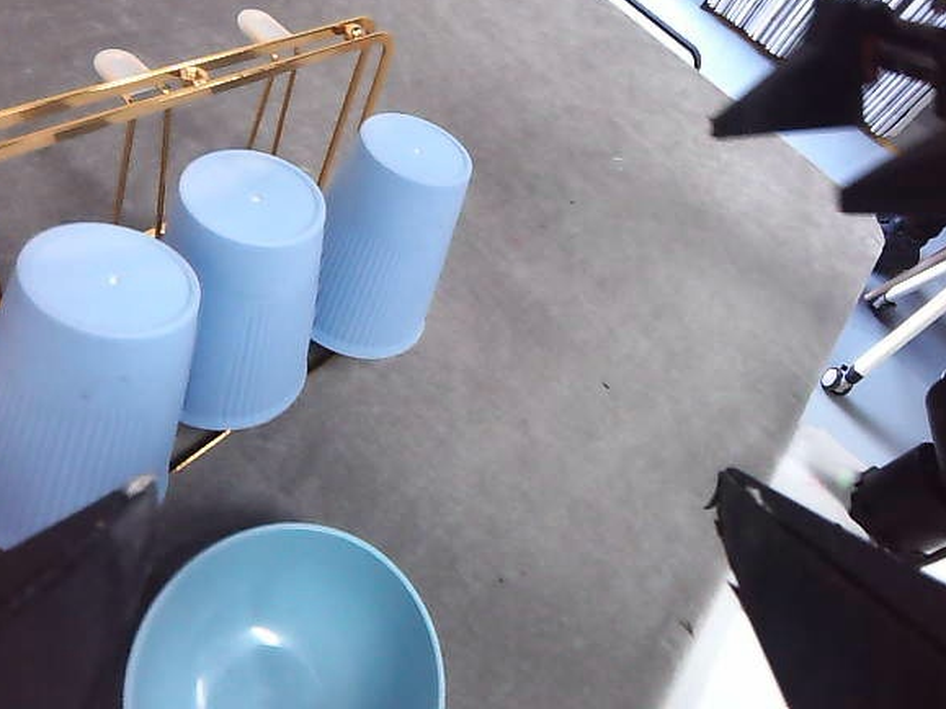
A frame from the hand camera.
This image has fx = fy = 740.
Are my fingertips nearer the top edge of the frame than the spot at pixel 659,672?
yes

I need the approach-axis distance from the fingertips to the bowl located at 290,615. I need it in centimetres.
16

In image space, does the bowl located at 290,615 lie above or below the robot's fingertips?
below

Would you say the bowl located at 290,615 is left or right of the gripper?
left

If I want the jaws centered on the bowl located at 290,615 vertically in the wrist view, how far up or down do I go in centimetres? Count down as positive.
17

